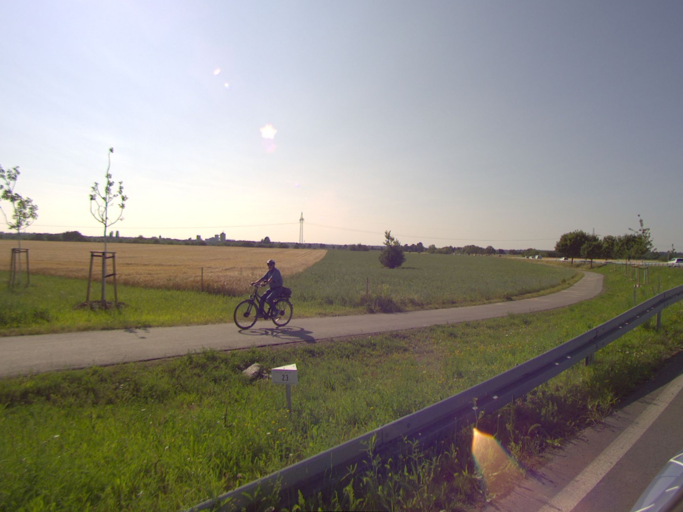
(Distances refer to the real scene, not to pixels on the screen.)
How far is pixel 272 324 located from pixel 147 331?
3096mm

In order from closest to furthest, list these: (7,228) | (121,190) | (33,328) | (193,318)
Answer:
(33,328), (193,318), (121,190), (7,228)

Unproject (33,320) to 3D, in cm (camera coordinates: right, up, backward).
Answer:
(-726, -147, -1006)

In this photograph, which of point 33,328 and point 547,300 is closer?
point 33,328

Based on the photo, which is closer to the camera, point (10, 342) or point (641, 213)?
point (10, 342)

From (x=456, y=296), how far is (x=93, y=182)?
17.5 m

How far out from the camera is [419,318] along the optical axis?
14.4m

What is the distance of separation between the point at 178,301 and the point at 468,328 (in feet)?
33.5

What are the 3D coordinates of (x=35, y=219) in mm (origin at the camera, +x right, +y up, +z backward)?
(-15023, 1732, -20908)

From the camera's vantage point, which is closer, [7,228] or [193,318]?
[193,318]

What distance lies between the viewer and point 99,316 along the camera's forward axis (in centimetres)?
1116

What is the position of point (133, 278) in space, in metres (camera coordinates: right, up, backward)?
(-10.73, -1.13, -21.93)

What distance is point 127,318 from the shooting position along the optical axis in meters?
11.2

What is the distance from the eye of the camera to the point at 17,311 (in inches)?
392

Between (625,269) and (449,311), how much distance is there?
72082 mm

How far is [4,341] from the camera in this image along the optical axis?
319 inches

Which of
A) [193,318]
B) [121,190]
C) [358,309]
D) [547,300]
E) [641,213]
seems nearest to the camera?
[193,318]

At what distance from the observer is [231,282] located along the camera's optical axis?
19862 millimetres

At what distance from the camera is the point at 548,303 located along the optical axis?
76.7 feet

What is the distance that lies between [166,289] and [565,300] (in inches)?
923

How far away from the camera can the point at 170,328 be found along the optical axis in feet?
33.1

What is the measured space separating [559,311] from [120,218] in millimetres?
18549

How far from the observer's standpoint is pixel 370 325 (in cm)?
1206
